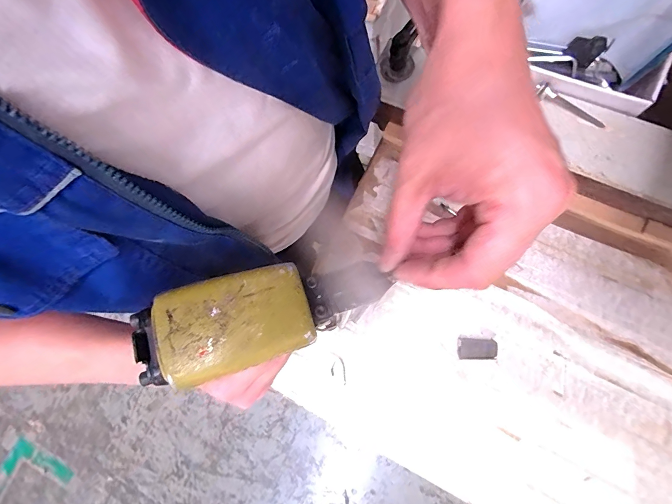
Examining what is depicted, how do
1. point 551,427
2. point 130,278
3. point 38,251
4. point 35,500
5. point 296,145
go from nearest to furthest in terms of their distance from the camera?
point 38,251 < point 130,278 < point 296,145 < point 551,427 < point 35,500

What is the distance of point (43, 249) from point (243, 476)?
4.519ft

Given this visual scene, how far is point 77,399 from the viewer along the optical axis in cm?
144.2

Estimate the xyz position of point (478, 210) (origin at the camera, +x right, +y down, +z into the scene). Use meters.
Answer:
(0.066, -0.019, 0.163)

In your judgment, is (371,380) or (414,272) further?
(371,380)

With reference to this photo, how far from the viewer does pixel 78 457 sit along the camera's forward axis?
1.377 meters

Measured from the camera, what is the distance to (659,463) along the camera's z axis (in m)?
0.377

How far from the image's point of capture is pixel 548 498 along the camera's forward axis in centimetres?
38.3

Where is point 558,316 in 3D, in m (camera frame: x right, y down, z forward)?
(0.266, 0.078, 0.419)

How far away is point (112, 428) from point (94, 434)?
0.286ft

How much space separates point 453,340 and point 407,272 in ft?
0.900

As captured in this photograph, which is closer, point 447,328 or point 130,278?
point 130,278

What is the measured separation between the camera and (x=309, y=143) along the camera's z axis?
12.80 inches

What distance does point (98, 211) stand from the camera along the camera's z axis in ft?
0.564

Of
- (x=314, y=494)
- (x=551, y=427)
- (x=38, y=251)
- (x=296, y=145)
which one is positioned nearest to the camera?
(x=38, y=251)

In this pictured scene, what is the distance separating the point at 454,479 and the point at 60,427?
1.672 m

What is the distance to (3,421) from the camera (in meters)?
1.437

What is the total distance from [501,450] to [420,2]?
44.1 centimetres

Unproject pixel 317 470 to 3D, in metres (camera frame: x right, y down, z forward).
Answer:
(-0.067, 0.779, 1.250)

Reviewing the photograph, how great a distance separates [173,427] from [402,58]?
1.474m

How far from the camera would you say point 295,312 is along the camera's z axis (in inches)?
8.39

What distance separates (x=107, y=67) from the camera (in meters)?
0.155

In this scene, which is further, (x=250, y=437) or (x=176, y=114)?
(x=250, y=437)
